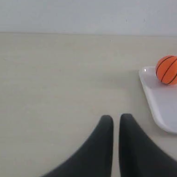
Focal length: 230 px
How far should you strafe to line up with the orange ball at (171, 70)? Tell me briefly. Estimate: 10.2 cm right.
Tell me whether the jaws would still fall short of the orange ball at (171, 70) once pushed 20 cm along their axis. Yes
